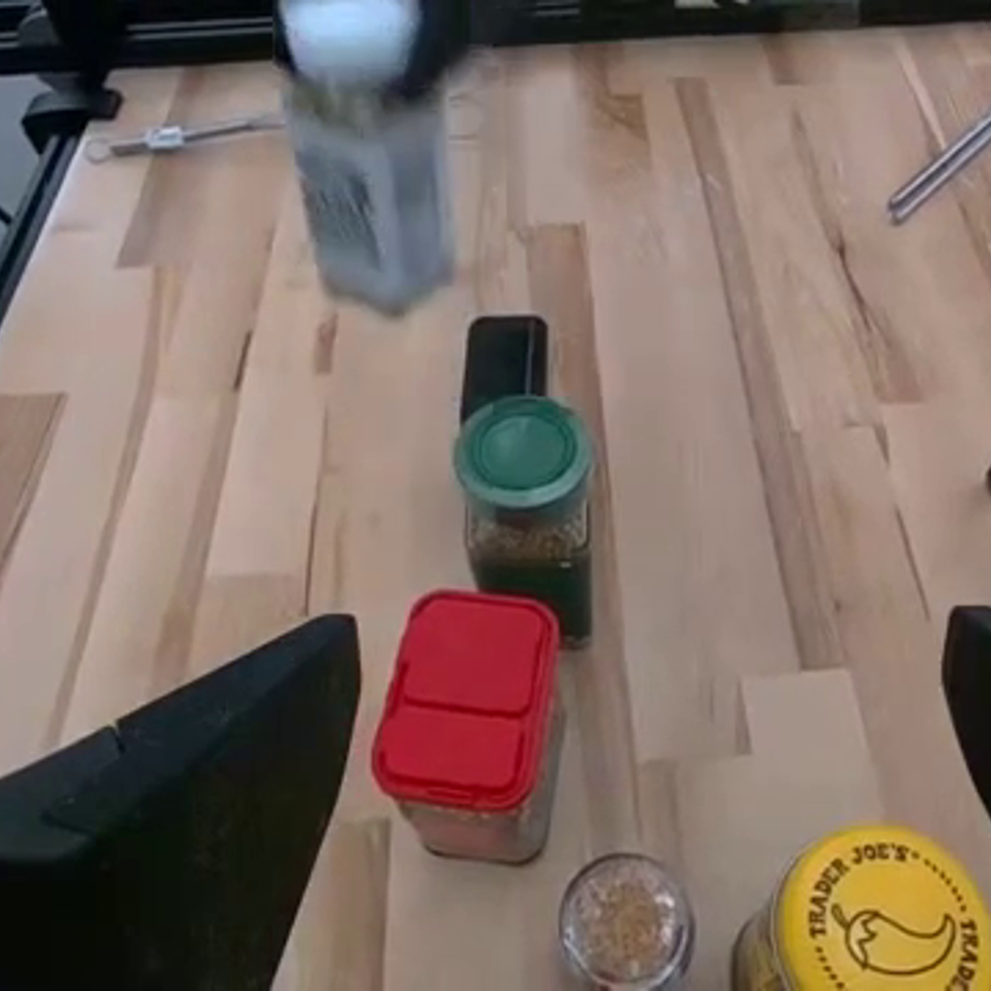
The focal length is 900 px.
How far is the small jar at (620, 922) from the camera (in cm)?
25.9
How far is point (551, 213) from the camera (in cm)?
51.9
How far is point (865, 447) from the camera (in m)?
0.42
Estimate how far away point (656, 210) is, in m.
0.52
